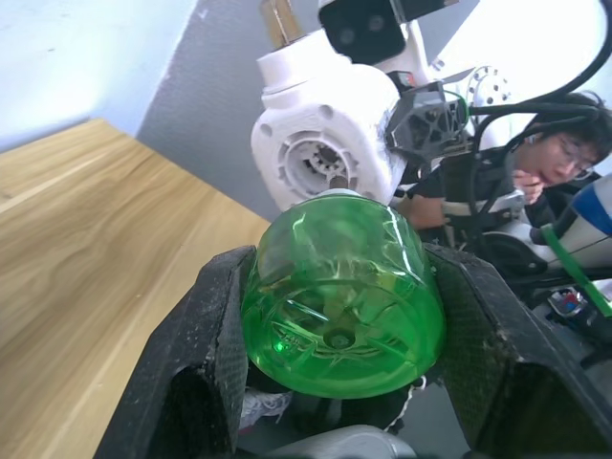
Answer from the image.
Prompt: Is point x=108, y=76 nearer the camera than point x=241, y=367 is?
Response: no

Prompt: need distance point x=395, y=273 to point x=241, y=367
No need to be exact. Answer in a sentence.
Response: The straight-line distance between point x=395, y=273 and point x=241, y=367 is 0.04 metres.

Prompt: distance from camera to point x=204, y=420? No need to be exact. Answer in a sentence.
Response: Point x=204, y=420 is at a depth of 0.06 metres.

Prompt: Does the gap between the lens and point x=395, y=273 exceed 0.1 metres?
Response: no

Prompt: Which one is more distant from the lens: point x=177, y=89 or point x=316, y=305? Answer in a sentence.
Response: Of point x=177, y=89 and point x=316, y=305, the camera is farther from point x=177, y=89.

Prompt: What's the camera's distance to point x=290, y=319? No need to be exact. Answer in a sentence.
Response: The distance between the lens and point x=290, y=319 is 0.08 metres.

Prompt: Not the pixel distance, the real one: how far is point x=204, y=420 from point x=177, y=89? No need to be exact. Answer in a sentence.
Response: A straight line from point x=204, y=420 to point x=177, y=89 would be 0.75 metres long.

